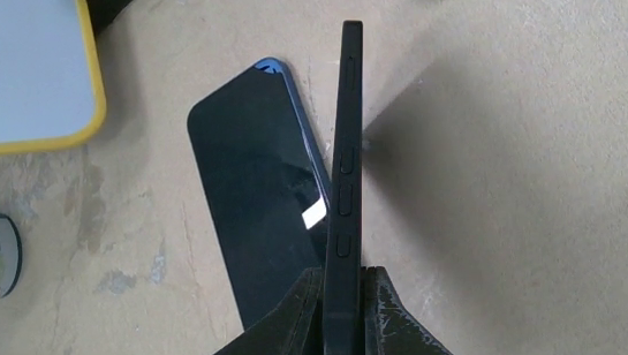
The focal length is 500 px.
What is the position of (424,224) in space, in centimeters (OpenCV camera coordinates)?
(5.0, 2.1, 21.7)

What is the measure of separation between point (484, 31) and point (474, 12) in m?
0.01

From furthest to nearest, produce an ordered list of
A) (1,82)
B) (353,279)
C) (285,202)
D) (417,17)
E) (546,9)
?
(1,82)
(285,202)
(417,17)
(546,9)
(353,279)

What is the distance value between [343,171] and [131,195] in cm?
22.6

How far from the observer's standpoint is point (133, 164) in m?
0.33

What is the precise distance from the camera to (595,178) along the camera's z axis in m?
0.18

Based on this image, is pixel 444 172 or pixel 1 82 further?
pixel 1 82

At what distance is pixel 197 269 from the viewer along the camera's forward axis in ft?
0.95

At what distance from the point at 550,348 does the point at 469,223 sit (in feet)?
0.20

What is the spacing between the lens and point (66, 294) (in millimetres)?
356

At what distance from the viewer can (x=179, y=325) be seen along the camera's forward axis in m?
0.30

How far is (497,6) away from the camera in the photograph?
0.671 feet

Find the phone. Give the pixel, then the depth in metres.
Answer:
(254, 201), 0.260 metres

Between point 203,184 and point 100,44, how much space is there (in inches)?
5.54

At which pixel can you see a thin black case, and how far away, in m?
(346, 143), 0.140 m

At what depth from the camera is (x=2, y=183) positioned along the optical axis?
1.332 feet

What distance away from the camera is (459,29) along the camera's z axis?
0.21 meters

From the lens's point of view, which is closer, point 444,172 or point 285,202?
point 444,172

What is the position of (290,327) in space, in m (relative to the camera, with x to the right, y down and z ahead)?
(-0.004, 0.029, 0.094)
